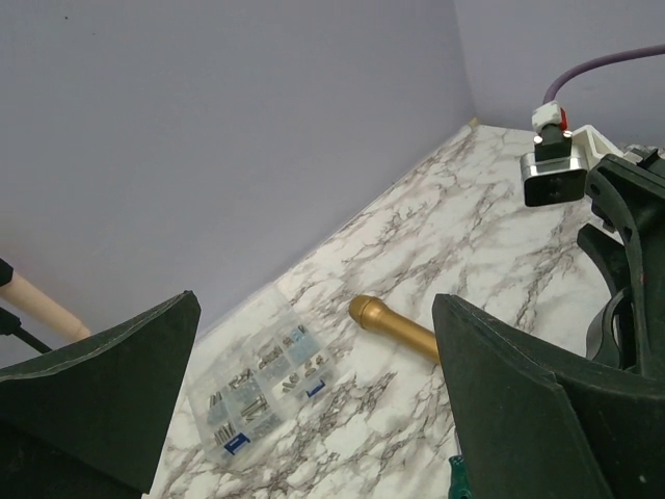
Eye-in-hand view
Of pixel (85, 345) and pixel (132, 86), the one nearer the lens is pixel (85, 345).
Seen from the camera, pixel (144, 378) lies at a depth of 11 centimetres.
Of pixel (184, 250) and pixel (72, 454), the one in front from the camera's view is pixel (72, 454).
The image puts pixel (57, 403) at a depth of 7 centimetres.
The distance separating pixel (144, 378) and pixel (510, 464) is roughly 9 centimetres.
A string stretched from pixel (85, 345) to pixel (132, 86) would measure 56 centimetres.
